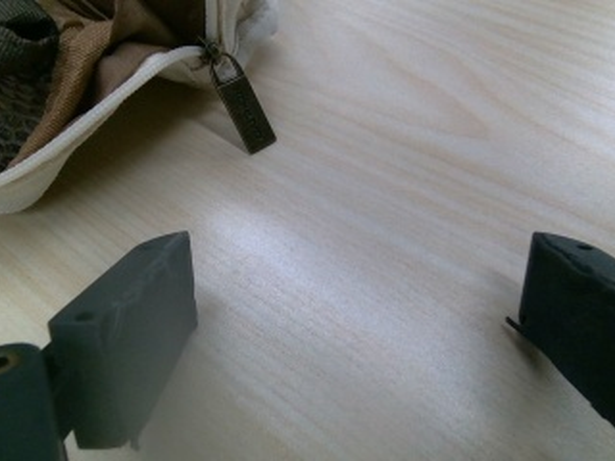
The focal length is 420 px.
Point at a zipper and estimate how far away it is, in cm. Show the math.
Pixel: (233, 87)
Endpoints: (210, 41), (263, 147)
Span in the image = √((263 - 210)² + (147 - 41)²) = 119 px
Physical span ≈ 3.4 cm
Depth = focal length · physical span / span in the image = 420 · 3.4 / 119 = 12.0 cm
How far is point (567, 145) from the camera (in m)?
0.136
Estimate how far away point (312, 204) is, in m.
0.125
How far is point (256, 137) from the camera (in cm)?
13.1
